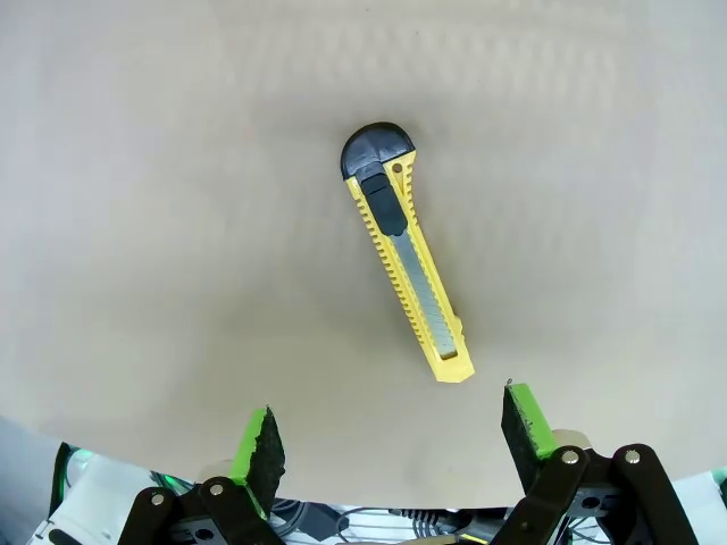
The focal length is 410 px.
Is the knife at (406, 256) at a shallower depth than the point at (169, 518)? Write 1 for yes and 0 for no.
0
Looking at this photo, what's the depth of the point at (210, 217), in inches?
8.6 inches, roughly.
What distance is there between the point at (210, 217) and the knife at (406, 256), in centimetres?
Close to 11.0 centimetres.
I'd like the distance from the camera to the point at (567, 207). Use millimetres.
Estimated at 196 millimetres.
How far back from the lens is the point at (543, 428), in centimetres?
It's about 10.2 centimetres away.
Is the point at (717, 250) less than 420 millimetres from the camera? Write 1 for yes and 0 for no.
1
